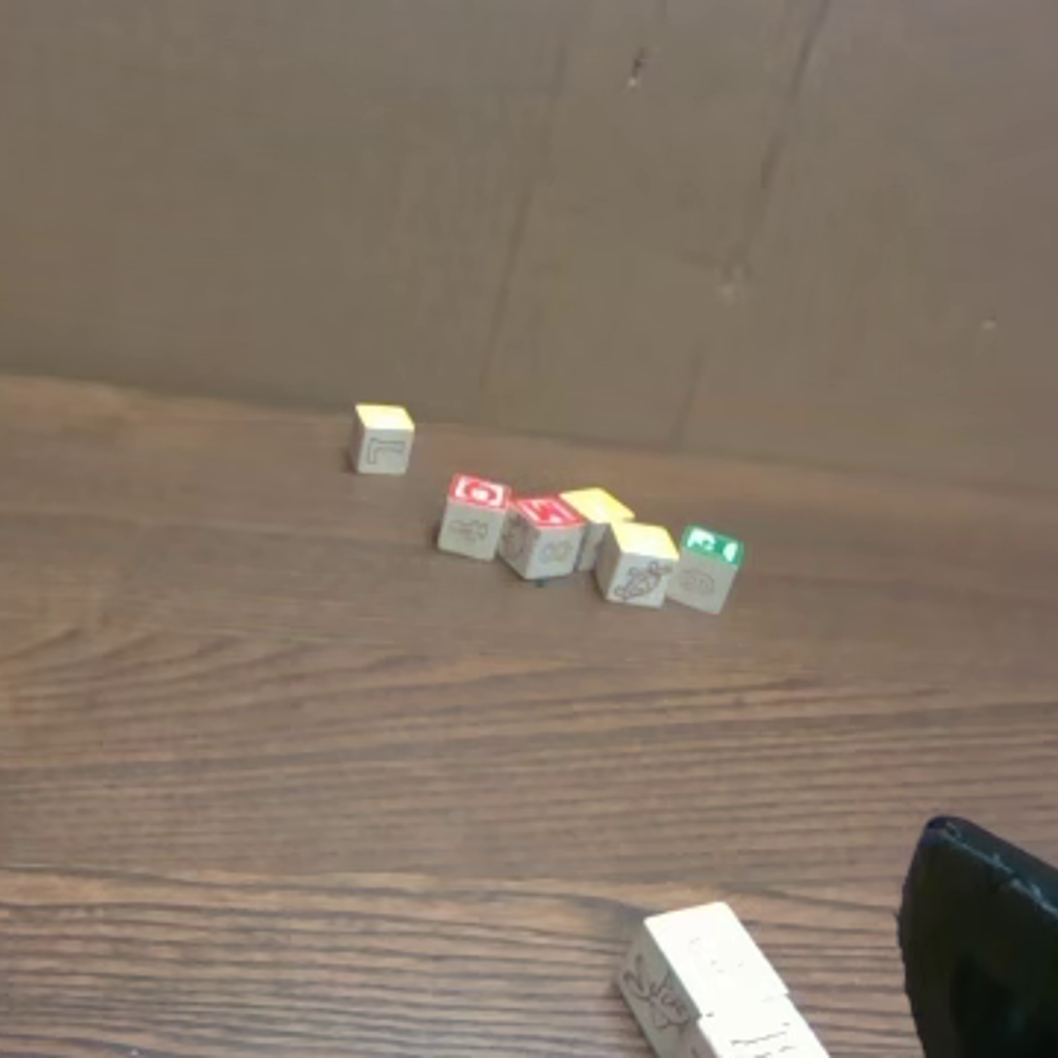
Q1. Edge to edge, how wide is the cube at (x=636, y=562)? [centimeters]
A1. Approximately 3.6 cm.

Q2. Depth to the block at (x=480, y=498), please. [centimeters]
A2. It's 47.4 cm away.

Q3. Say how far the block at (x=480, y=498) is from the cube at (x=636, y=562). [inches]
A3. Looks like 3.2 in.

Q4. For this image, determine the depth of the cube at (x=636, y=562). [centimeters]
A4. It's 46.1 cm away.

